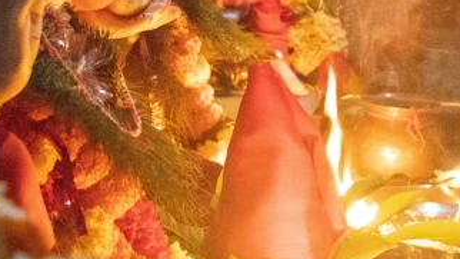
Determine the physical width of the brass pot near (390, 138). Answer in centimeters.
12 centimeters
